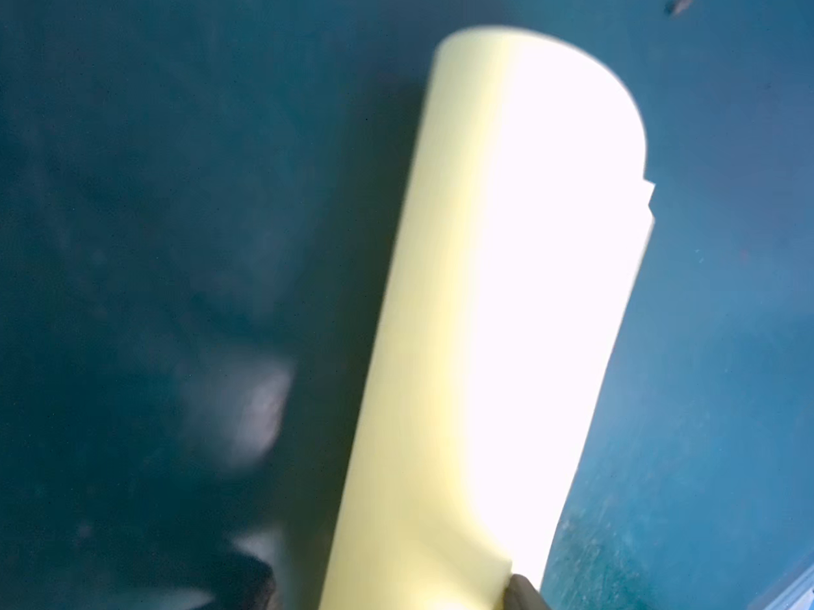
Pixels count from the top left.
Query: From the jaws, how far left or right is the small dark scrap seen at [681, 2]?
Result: Maybe 7.2cm right.
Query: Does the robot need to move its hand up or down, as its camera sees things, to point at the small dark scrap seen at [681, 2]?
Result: I'd say up.
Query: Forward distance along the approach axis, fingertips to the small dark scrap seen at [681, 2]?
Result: 6.5cm or so.
